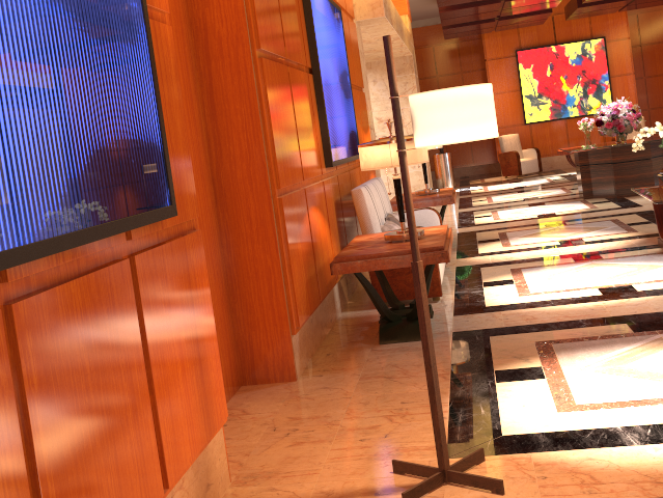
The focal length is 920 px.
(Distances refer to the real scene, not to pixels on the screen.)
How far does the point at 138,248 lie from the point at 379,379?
2.39 meters

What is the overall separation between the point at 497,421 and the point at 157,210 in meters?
1.95

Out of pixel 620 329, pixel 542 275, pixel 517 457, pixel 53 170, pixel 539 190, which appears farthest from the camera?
pixel 539 190

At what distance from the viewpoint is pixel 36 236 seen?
2112mm

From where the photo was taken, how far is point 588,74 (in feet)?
69.1

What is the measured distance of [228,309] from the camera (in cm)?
522

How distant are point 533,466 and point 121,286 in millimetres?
1750

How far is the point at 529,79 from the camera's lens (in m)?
21.3

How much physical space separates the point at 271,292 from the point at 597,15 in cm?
1684

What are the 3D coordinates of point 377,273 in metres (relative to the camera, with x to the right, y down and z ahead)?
(0.32, 0.17, 6.60)

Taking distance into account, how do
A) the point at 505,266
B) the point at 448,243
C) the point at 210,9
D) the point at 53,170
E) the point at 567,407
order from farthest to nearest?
the point at 505,266, the point at 448,243, the point at 210,9, the point at 567,407, the point at 53,170

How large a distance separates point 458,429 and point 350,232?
12.9 feet

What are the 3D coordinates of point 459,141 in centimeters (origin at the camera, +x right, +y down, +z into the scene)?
(44, -37, 318)

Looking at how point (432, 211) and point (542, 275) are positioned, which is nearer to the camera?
point (542, 275)

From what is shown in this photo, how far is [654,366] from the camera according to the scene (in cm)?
463

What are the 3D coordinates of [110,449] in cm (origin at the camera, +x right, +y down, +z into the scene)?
(-61, 55, 252)

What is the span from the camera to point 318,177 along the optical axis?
6.68m

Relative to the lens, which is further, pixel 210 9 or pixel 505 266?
pixel 505 266

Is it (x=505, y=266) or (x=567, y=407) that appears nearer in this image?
(x=567, y=407)

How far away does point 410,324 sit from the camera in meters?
5.96

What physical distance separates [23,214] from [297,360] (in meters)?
3.39

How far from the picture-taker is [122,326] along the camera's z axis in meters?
2.70

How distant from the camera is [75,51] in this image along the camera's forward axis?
8.00 ft
